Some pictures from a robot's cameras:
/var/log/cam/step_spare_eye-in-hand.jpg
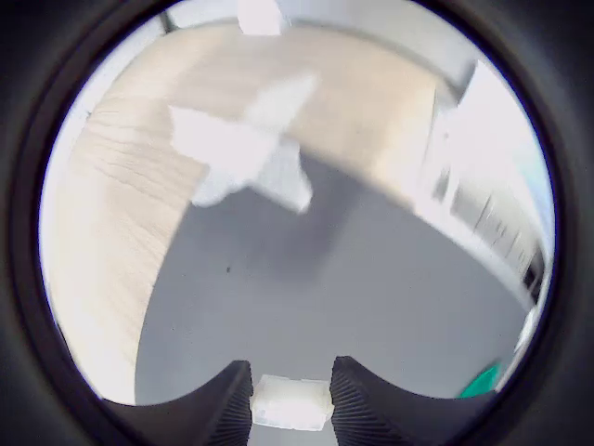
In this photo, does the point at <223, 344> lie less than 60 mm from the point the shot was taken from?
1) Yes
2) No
2
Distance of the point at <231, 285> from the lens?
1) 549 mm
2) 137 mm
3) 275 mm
2
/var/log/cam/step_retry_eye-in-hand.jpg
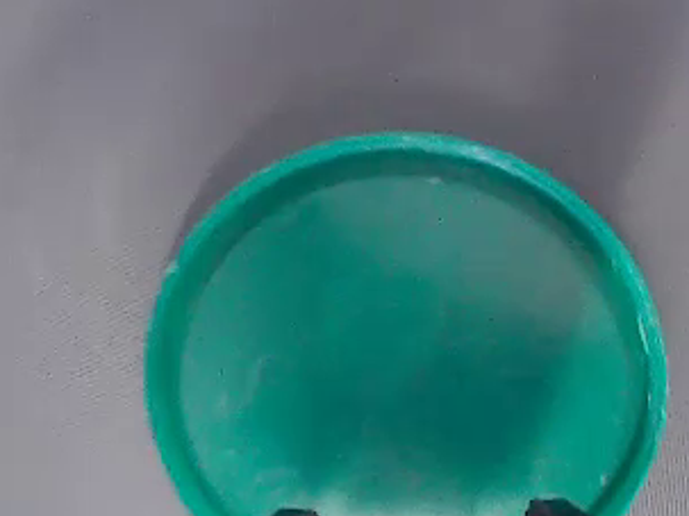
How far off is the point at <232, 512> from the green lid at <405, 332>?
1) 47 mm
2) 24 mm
1
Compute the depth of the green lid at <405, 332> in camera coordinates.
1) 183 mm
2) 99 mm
2
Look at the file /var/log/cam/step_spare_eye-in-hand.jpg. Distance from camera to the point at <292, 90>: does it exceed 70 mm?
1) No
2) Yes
2
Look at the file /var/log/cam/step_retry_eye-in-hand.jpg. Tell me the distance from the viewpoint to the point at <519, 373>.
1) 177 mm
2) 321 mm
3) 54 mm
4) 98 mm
4
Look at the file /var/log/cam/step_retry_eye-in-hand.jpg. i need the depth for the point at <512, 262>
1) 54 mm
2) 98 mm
2
